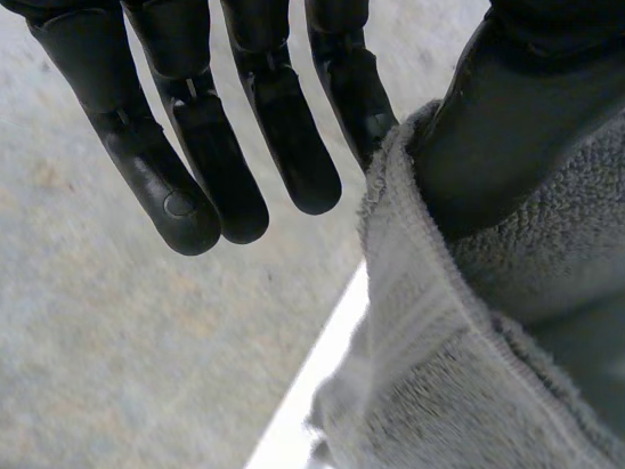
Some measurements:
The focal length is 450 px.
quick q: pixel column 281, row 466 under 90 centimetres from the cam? yep
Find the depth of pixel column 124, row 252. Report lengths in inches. Maybe 22.3 inches.
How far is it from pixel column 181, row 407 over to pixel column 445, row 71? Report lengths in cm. 62.6 centimetres or so.
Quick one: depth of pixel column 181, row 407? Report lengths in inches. It's 22.0 inches away.
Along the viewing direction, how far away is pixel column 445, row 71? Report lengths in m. Looks like 0.711 metres.
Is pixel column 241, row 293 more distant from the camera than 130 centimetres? nope
